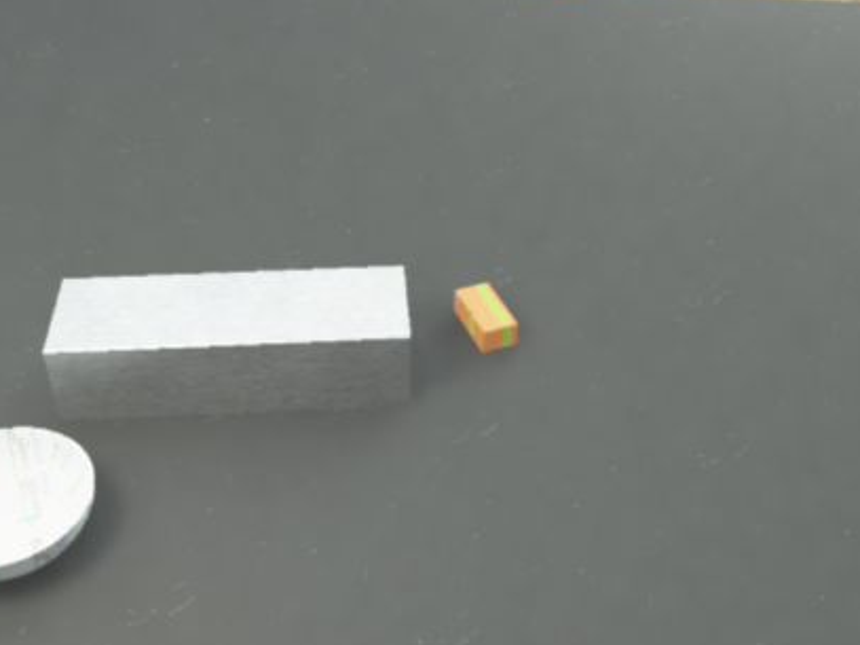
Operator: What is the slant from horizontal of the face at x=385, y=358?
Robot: 90 deg.
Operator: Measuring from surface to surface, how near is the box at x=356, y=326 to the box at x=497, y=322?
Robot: 44 millimetres.
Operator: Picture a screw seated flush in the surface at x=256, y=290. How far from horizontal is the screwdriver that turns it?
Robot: 90 deg.
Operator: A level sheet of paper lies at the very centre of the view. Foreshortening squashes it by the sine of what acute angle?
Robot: 39 deg.
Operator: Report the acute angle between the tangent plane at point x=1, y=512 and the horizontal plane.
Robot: 0 deg.
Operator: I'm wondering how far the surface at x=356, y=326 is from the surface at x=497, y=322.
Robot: 117 millimetres.
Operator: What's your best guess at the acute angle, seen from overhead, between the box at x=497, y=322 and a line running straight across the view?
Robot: 68 deg.
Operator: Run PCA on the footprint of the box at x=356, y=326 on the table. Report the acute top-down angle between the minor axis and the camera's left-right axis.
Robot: 85 deg.
